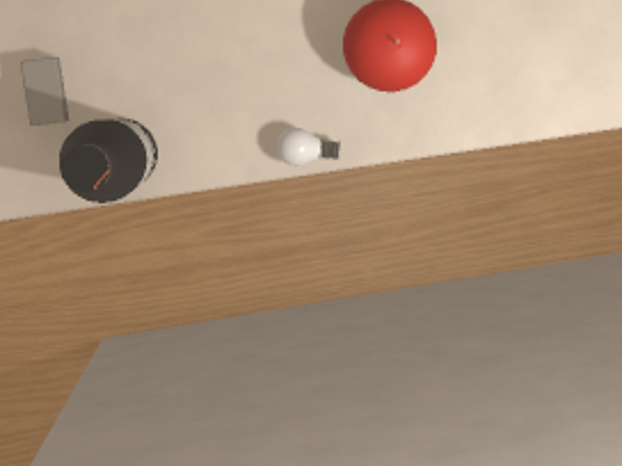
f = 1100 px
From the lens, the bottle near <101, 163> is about 710 millimeters away.
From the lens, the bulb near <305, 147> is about 918 millimeters away.
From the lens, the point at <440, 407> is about 1160 millimeters away.
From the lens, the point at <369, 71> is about 885 millimeters away.
